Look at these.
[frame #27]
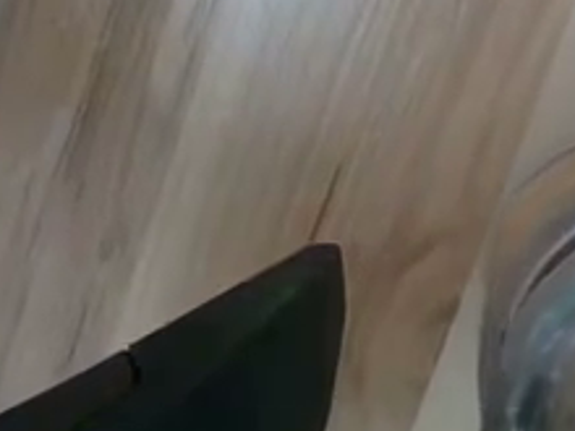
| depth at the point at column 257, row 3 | 11.5 cm. |
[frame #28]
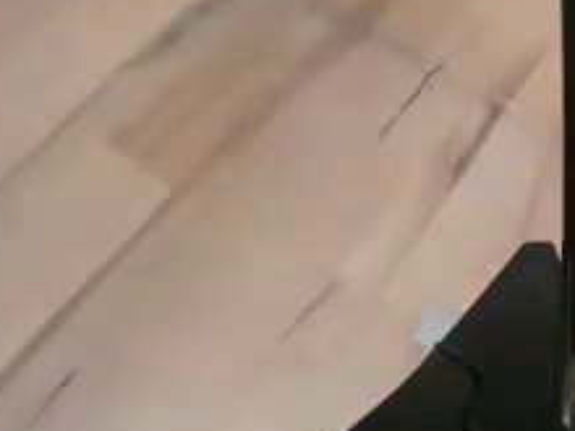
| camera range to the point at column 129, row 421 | 20.2 cm. |
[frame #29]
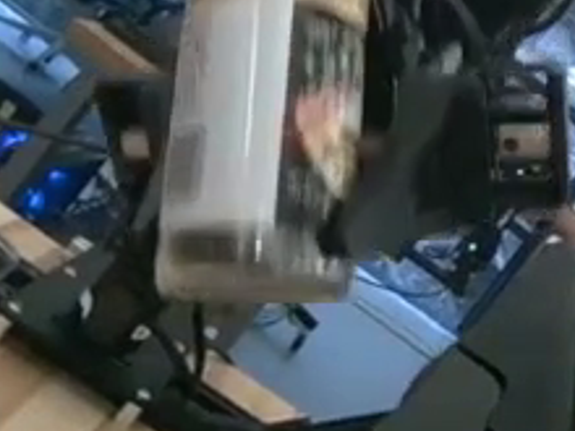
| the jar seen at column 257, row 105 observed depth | 25.5 cm. |
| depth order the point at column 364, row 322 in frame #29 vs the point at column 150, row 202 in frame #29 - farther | The point at column 364, row 322 in frame #29. |
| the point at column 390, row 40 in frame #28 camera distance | 23.8 cm. |
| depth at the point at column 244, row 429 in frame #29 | 68.2 cm. |
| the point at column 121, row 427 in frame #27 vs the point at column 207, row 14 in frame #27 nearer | The point at column 121, row 427 in frame #27. |
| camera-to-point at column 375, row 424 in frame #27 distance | 12.2 cm. |
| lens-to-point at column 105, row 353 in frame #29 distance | 67.7 cm. |
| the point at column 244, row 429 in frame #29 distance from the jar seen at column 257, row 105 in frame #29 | 46.9 cm. |
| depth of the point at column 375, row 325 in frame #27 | 12.0 cm. |
